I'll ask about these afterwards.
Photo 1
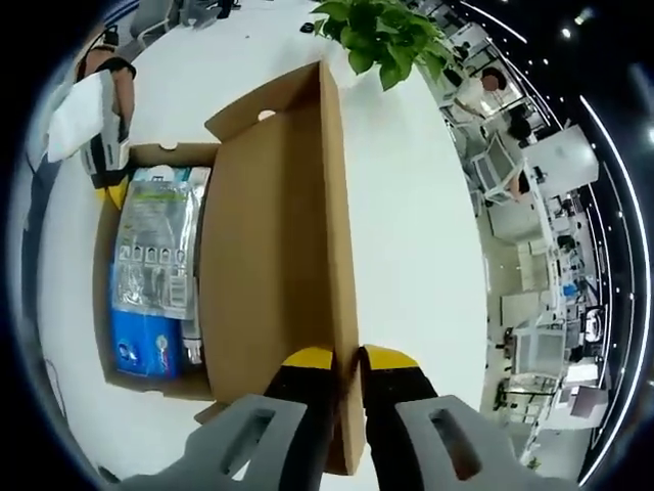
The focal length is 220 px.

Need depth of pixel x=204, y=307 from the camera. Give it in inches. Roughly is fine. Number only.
7
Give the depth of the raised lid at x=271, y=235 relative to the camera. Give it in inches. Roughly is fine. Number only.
6
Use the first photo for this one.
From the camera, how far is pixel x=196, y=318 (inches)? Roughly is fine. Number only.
8
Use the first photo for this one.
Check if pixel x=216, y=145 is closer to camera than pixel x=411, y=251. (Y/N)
Y.
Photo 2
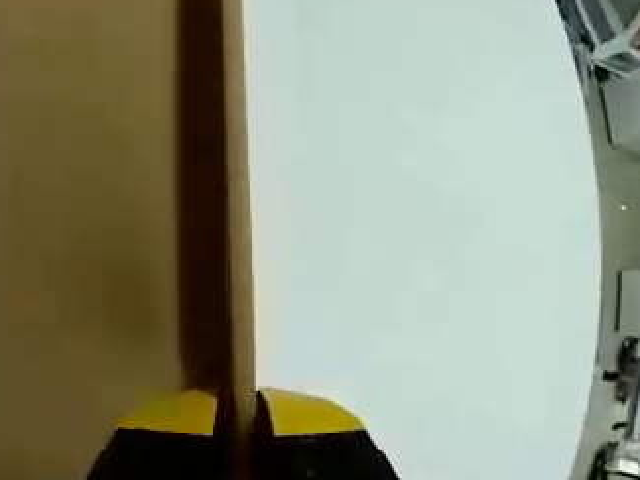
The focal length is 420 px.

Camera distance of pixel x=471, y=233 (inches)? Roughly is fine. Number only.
14
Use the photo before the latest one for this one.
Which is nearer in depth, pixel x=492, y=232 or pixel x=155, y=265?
pixel x=155, y=265
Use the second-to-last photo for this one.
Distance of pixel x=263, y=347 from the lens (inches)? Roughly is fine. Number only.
6
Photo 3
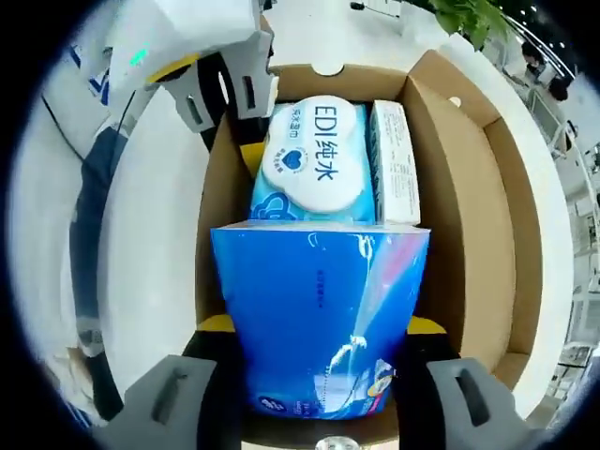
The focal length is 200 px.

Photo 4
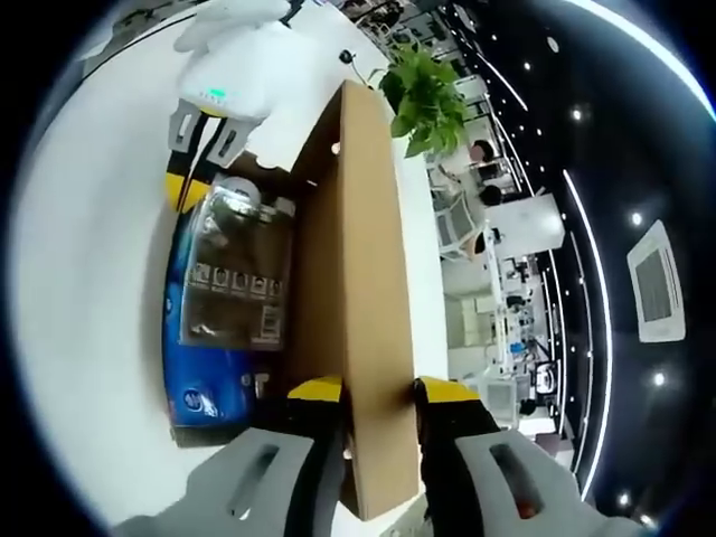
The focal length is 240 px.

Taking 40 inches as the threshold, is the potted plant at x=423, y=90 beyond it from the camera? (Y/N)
N.
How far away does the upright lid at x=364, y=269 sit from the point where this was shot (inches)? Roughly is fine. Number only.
4
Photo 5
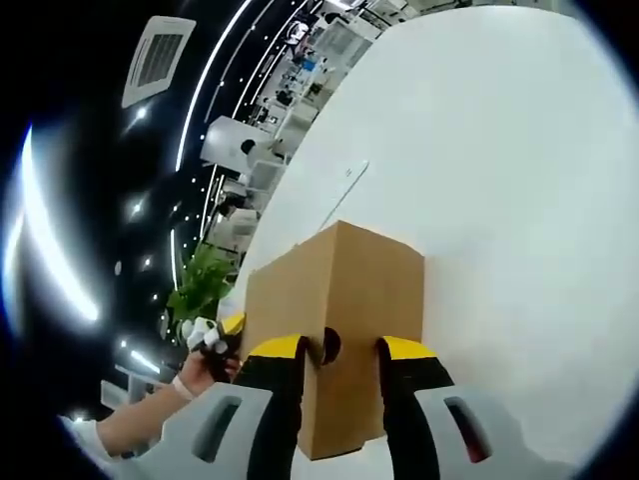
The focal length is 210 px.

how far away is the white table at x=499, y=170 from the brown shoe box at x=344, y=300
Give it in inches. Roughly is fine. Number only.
6
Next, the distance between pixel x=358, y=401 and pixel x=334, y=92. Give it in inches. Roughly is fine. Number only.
35
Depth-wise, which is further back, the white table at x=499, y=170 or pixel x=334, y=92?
pixel x=334, y=92
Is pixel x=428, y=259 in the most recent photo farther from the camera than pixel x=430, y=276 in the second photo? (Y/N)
N.
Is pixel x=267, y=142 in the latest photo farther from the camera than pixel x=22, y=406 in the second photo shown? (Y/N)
Y.
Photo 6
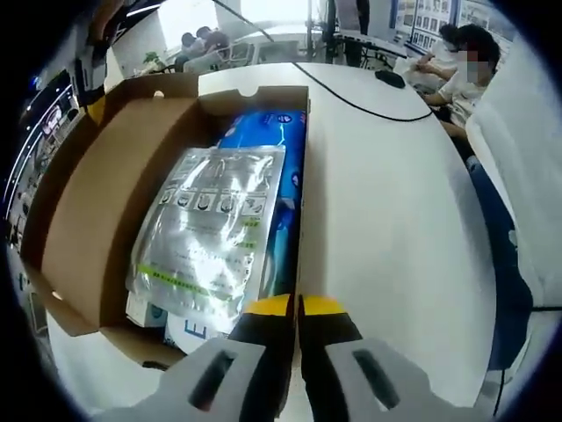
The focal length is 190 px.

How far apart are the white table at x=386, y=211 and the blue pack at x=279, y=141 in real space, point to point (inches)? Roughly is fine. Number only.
6
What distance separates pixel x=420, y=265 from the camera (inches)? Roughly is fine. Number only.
6
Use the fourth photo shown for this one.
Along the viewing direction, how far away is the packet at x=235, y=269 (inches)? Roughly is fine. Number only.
8
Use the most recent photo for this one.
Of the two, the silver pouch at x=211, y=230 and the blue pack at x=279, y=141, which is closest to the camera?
silver pouch
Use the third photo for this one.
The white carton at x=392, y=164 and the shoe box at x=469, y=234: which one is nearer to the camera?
shoe box
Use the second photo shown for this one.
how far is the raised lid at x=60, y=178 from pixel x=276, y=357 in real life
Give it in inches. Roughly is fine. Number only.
7
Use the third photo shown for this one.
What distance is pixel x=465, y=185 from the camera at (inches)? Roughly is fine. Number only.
4
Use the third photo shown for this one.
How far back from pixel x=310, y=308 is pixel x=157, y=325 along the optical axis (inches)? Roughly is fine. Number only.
3
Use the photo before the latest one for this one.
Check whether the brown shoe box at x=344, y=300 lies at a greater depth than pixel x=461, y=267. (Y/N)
N.
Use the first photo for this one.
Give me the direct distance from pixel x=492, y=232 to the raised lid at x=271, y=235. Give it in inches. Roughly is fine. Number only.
109
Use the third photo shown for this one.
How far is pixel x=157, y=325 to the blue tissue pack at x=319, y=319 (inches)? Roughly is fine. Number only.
9
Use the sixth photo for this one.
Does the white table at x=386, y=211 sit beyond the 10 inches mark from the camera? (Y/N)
N.
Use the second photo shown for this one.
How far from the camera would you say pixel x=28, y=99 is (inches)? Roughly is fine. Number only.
4
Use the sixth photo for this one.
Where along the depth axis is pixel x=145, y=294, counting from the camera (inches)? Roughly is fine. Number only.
4
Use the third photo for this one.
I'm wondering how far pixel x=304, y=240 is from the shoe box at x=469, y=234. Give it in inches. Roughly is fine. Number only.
4
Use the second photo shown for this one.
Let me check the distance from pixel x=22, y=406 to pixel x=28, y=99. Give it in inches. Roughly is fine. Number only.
4
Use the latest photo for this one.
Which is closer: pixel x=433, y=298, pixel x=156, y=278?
pixel x=156, y=278
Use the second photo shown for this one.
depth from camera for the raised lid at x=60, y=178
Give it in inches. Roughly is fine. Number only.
5
